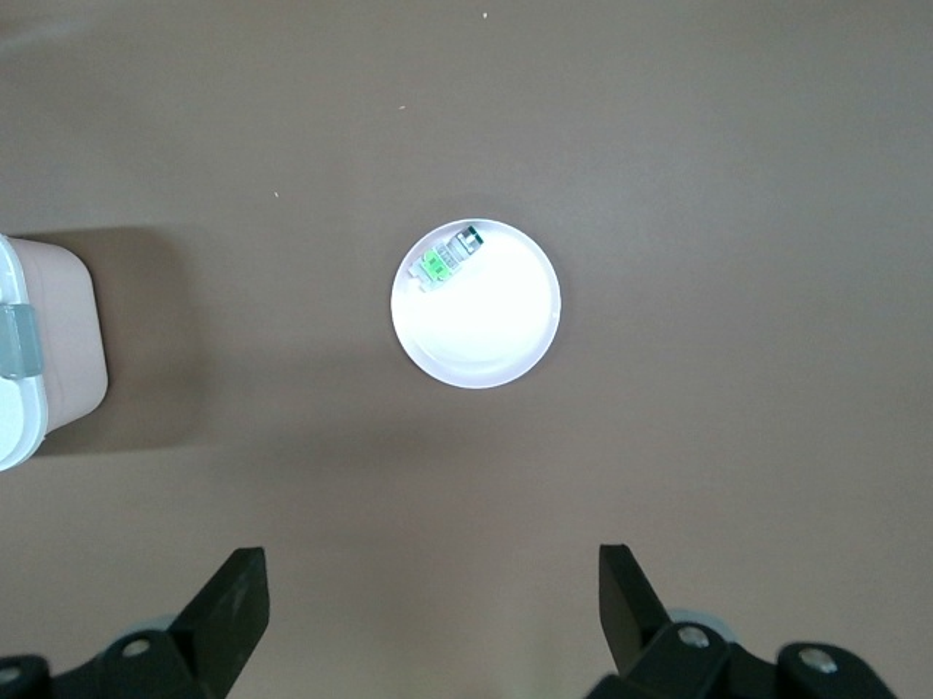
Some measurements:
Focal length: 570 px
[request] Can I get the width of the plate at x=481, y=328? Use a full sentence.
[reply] In reality, the plate at x=481, y=328 is 18.2 centimeters wide.
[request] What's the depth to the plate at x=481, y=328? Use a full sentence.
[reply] Relative to the camera, the plate at x=481, y=328 sits at a depth of 62.5 centimeters.
